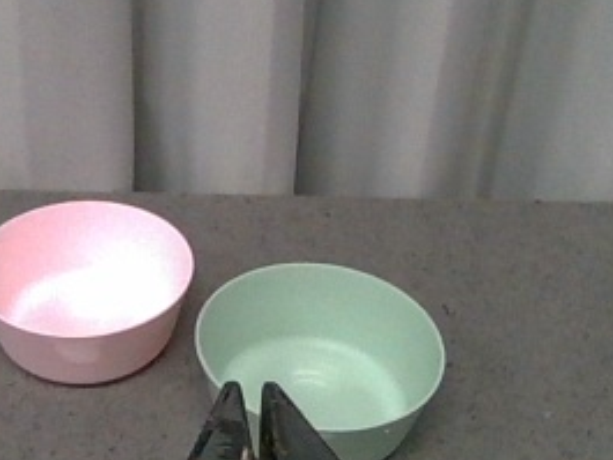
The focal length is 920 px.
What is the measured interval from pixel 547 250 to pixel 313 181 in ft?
0.55

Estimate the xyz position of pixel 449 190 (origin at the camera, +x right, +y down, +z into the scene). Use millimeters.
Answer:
(101, -29, 692)

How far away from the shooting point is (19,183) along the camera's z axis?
623mm

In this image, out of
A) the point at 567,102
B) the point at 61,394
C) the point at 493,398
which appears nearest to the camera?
the point at 61,394

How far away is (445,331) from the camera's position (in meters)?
0.54

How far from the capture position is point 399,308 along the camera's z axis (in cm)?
48.4

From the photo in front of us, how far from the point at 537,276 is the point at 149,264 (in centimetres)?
23.9

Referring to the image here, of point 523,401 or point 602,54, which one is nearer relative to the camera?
point 523,401

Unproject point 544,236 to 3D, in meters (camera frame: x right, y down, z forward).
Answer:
(0.152, 0.004, 0.631)

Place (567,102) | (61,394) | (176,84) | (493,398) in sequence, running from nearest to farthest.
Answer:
(61,394)
(493,398)
(176,84)
(567,102)

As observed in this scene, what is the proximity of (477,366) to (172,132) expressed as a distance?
0.26 meters

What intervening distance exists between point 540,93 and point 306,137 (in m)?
0.16

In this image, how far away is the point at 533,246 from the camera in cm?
61.9

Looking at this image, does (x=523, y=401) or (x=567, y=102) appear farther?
(x=567, y=102)

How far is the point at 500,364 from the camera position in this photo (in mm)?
519

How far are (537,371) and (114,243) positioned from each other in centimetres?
24.2

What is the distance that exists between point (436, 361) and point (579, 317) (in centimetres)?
14.5

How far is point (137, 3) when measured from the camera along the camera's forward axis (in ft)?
1.94

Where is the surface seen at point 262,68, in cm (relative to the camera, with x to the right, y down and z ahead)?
(-2.9, -10.5, 59.6)

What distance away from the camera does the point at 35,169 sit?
616 mm

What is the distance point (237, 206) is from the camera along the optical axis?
62.8 cm

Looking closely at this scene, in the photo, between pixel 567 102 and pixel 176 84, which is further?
pixel 567 102

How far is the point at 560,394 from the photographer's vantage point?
1.657 feet
